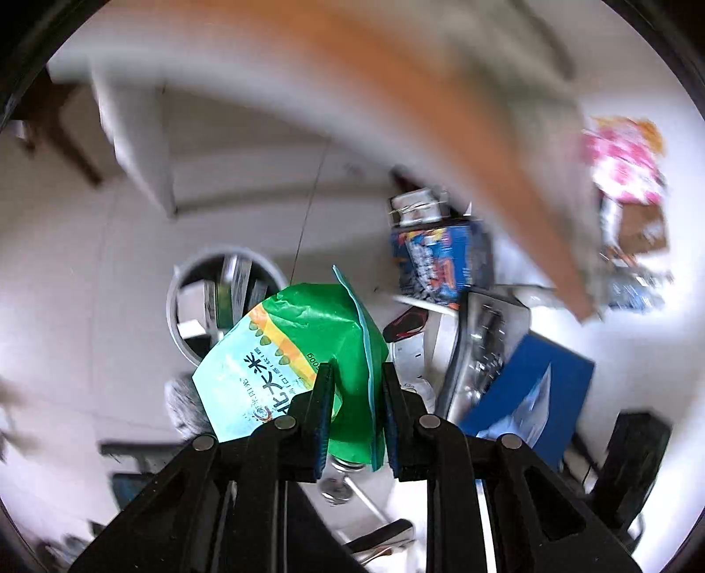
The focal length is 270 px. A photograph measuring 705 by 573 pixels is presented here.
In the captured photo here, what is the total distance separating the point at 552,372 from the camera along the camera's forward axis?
0.646 metres

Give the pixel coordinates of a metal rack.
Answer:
(480, 347)

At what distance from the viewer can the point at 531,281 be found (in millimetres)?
847

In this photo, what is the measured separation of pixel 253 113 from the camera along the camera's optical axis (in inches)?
26.12

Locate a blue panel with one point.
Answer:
(537, 388)

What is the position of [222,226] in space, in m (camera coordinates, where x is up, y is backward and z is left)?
(0.208, -0.675, 0.371)

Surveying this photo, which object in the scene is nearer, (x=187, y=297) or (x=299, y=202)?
(x=187, y=297)

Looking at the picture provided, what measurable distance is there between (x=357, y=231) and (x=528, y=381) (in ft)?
2.446

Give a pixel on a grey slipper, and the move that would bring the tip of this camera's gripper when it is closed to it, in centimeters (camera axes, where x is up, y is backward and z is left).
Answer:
(185, 405), offset (-24.9, -45.7, 45.9)

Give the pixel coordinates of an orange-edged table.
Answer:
[440, 110]

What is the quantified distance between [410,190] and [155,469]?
1.366 meters

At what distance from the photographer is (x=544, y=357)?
701 millimetres

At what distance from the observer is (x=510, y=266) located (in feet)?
3.051

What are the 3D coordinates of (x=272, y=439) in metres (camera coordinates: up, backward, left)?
(-0.040, -0.068, 0.024)

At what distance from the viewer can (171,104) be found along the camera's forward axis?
0.508 meters

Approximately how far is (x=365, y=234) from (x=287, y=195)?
311 mm

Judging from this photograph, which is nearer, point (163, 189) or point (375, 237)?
point (163, 189)

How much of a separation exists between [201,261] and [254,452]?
471mm

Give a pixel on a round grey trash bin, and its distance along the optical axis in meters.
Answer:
(193, 290), 0.407 meters

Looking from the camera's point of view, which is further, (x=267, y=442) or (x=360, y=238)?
(x=360, y=238)

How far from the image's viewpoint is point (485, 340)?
2.067ft

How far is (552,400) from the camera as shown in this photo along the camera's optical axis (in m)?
0.576
